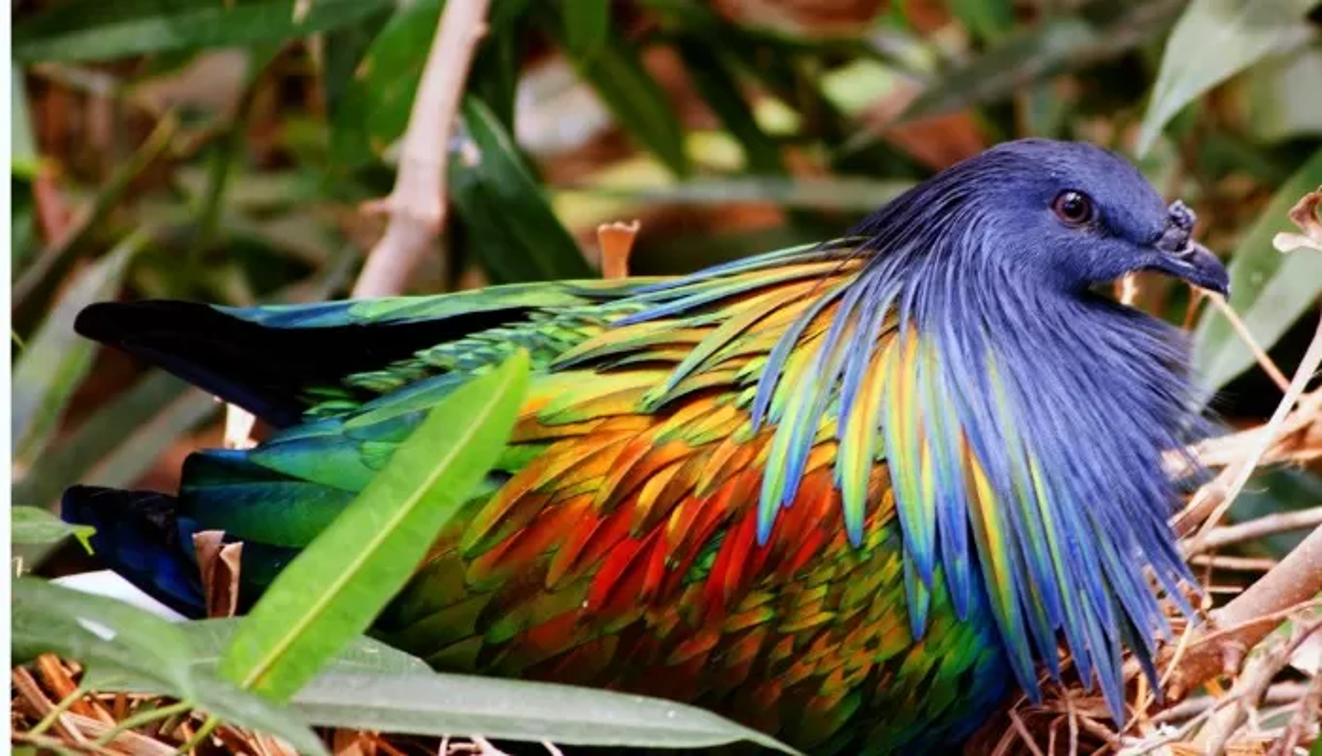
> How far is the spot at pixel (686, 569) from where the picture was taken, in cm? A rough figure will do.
~95 cm
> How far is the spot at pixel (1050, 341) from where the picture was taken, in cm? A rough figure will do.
~101 cm
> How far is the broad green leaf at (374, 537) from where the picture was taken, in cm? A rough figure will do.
~80 cm
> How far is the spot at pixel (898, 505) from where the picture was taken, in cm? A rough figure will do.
~96 cm
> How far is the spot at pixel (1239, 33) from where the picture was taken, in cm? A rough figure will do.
~119 cm
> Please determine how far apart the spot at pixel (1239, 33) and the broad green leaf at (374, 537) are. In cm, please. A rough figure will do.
~53 cm
